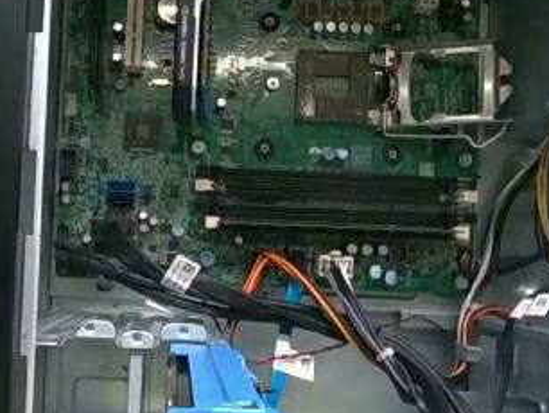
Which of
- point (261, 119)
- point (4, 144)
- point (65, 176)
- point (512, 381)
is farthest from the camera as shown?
point (261, 119)

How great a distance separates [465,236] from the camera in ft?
1.353

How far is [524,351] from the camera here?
358mm

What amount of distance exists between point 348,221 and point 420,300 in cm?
6.6

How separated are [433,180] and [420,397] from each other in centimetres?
12.9

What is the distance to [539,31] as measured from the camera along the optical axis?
15.29 inches

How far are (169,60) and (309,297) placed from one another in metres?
0.157

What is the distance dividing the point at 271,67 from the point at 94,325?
0.703 feet

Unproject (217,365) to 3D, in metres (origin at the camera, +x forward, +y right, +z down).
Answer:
(0.170, -0.014, 0.038)

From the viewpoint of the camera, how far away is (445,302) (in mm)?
433

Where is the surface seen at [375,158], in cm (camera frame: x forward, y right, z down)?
(42.7, 5.8, -2.7)

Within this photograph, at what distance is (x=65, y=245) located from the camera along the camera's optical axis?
0.371m

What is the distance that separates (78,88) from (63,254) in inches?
4.00

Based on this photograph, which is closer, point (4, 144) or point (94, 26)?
point (4, 144)

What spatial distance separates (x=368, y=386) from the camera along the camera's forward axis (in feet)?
1.419

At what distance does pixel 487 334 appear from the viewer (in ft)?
1.293

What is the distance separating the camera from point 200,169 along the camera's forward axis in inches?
15.58

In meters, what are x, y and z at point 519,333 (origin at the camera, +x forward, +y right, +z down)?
(0.357, 0.117, 0.061)

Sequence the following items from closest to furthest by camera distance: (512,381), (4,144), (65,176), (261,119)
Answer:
1. (4,144)
2. (512,381)
3. (65,176)
4. (261,119)

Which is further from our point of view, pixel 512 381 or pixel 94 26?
pixel 94 26

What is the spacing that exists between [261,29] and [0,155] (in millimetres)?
214

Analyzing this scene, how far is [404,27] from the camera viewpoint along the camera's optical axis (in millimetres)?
435

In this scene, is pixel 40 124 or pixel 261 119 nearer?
pixel 40 124
